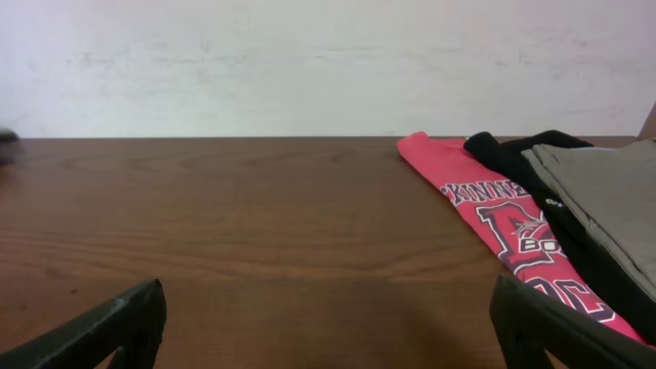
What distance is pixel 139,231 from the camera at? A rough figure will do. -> roughly 39 cm
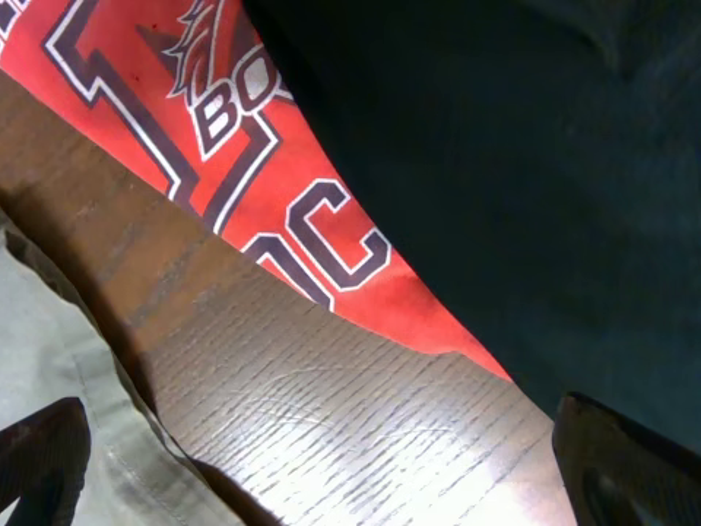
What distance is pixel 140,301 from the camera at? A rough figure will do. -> roughly 21 cm
